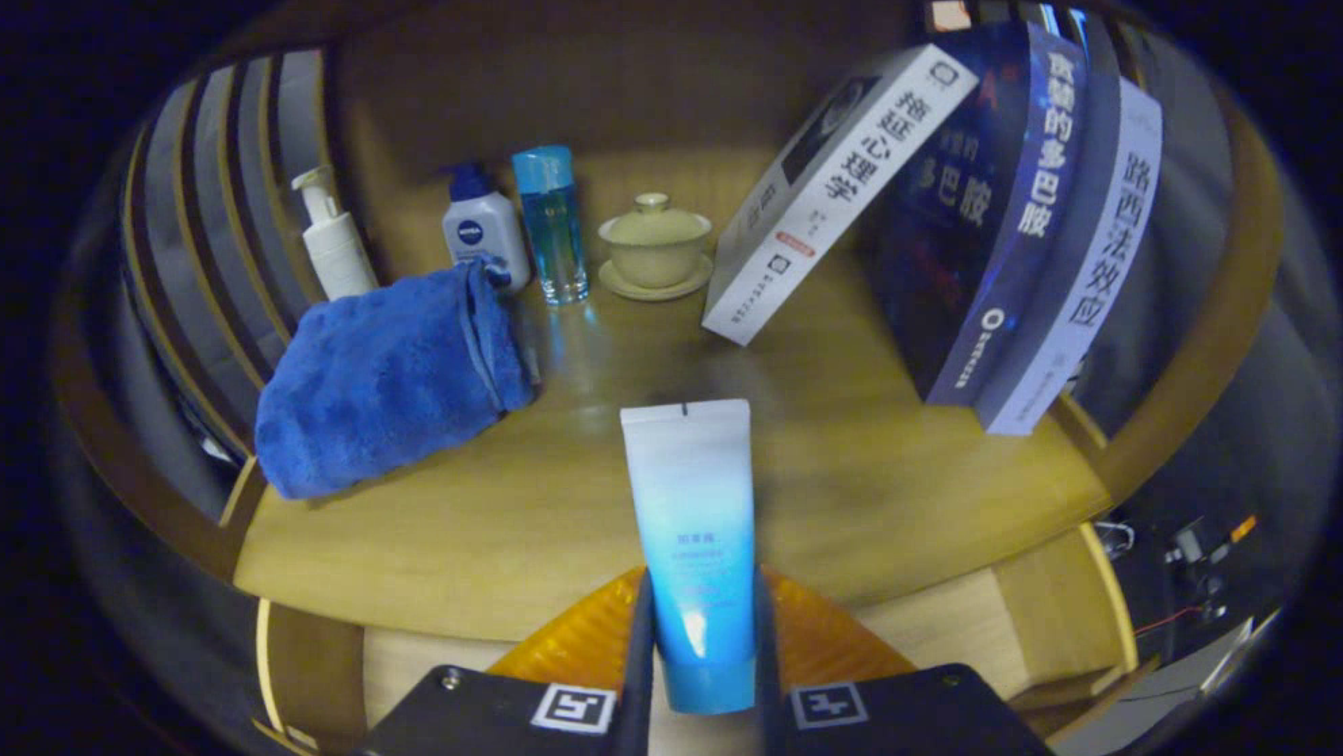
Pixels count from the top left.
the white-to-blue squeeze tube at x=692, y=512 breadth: 3.3 centimeters
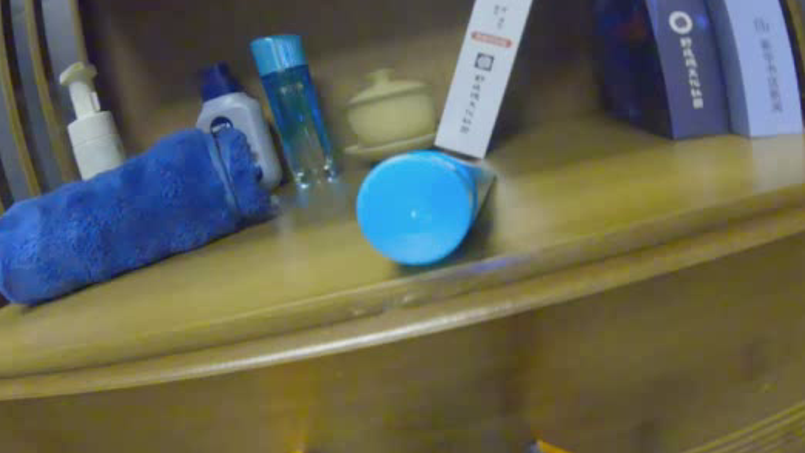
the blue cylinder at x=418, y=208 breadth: 3.4 centimeters
